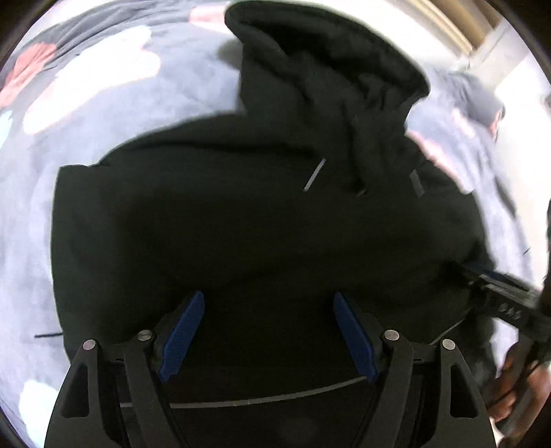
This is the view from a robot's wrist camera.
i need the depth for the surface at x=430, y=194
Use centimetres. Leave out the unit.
18.3
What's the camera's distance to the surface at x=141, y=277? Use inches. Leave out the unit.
4.0
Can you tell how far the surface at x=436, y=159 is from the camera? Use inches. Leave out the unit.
10.2
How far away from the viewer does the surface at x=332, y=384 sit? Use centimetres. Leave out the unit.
10.6
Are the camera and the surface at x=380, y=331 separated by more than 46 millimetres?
Yes
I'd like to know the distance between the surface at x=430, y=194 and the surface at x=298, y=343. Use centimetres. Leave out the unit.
20.6
